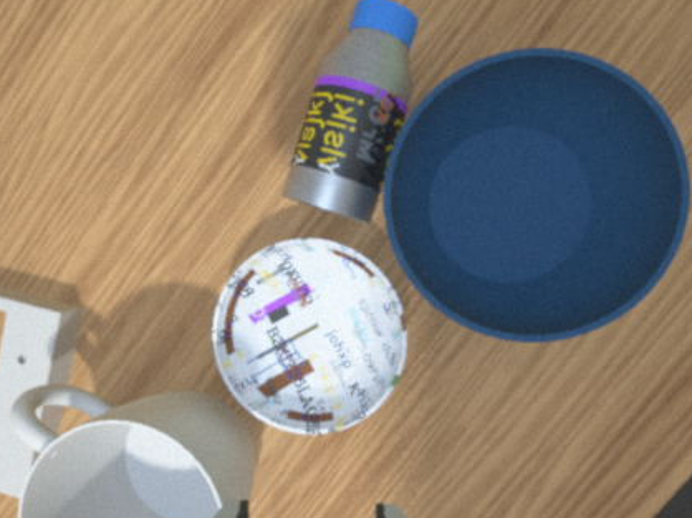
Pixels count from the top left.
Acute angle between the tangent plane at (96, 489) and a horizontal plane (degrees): 81°
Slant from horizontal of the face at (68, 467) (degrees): 86°
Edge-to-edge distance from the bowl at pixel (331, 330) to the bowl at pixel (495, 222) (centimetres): 1.3 cm
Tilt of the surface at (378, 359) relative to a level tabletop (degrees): 39°
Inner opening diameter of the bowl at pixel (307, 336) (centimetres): 9.0 cm
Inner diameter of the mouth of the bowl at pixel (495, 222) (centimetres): 11.2 cm
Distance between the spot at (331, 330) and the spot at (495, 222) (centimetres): 9.7 cm
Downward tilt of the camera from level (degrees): 84°
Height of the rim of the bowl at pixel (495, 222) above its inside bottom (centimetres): 4.1 cm
